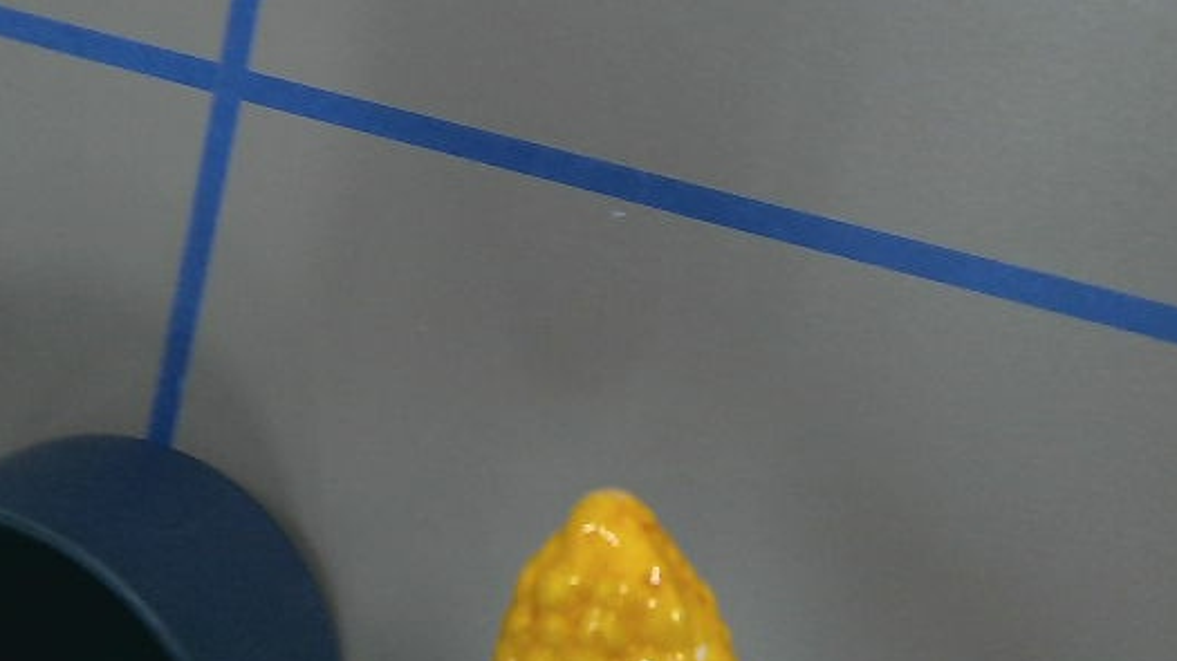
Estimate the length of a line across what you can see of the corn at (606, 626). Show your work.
Actual size ≈ 3.4 cm
Edge pixels: (503, 626), (727, 626)
Apparent size = 727 - 503 = 224 px
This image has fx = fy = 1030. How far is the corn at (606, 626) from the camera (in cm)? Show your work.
Distance from the camera = focal length × actual size / apparent size = 1030 × 3.4 / 224 = 15.6 cm
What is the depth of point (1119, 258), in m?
0.293
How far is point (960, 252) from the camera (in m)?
0.300
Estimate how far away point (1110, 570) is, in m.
0.298
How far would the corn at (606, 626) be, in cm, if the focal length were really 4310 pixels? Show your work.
Distance from the camera = focal length × actual size / apparent size = 4310 × 3.4 / 224 = 65.4 cm
